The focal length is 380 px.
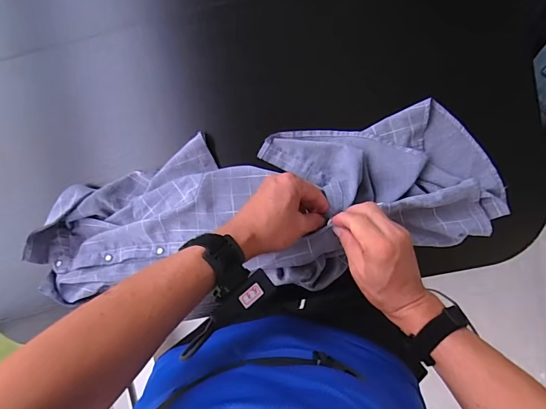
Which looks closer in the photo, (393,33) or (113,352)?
(113,352)

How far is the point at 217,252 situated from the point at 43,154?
0.73 metres

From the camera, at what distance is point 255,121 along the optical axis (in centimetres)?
114.8

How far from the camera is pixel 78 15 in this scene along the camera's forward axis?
941mm

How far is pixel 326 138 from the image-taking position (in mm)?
552

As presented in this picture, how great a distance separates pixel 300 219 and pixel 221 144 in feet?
2.98

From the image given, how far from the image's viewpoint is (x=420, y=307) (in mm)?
409

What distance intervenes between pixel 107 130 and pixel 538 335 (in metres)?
1.52

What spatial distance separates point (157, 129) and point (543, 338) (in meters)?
1.44

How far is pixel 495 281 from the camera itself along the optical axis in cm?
132.3

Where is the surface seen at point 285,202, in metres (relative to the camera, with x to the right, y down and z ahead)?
(0.013, -0.002, 0.414)

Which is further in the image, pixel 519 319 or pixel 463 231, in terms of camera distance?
pixel 519 319

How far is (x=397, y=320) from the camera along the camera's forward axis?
1.376ft

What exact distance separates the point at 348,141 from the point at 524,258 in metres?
1.07

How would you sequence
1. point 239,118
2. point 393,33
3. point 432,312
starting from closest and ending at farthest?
point 432,312, point 393,33, point 239,118

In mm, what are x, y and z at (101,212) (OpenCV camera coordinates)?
(-255, 12, 559)

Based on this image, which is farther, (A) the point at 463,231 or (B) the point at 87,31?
(B) the point at 87,31

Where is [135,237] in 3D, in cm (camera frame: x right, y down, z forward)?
(-19.8, 4.8, 54.3)

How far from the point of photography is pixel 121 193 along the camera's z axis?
56.8 centimetres

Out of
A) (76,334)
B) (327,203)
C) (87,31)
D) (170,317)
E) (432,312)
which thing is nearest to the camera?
(76,334)

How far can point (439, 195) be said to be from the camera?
50.1cm

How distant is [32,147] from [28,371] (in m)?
0.75

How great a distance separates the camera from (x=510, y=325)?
1.31 m
